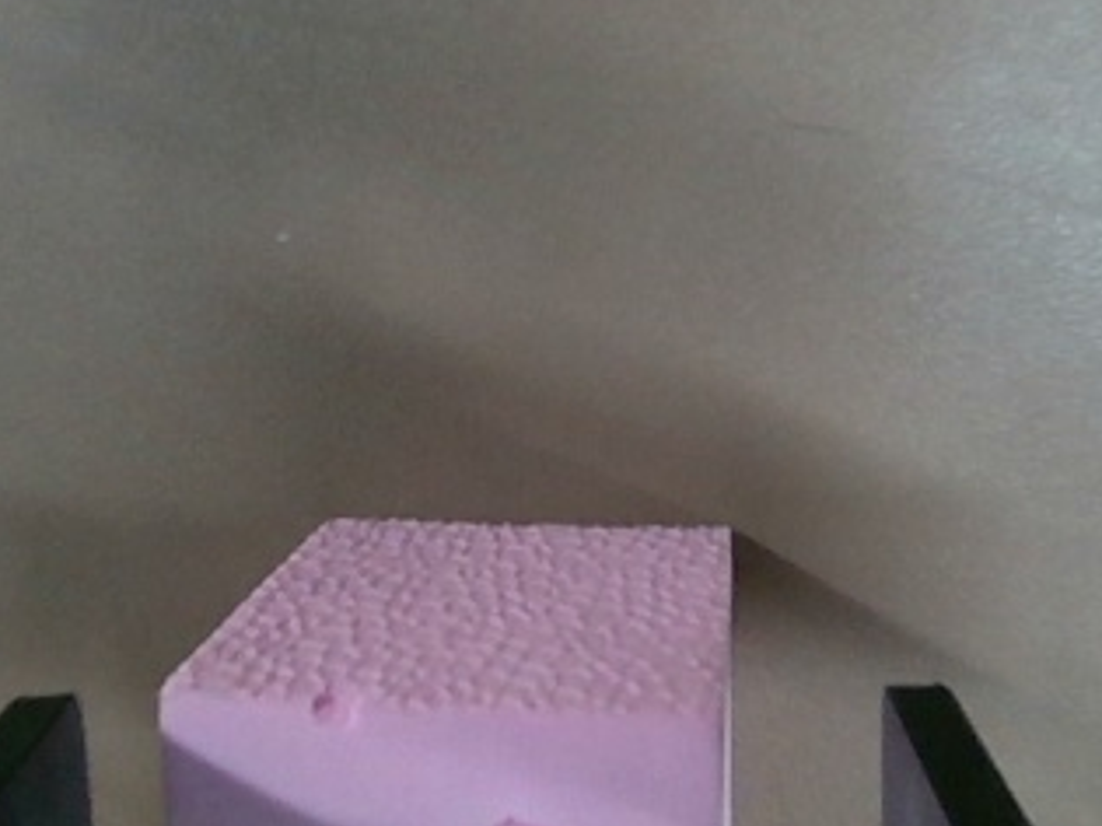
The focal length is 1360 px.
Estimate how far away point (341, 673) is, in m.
0.146
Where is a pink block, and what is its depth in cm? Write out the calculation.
Position in the image: (449, 743)
Edge pixels: (169, 785), (725, 785)
Size in pixels = 725 - 169 = 556 px
Physical size ≈ 5.8 cm
Depth = focal length × physical size / size in pixels = 1360 × 5.8 / 556 = 14.2 cm
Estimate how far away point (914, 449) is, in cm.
18.8
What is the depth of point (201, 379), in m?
0.201
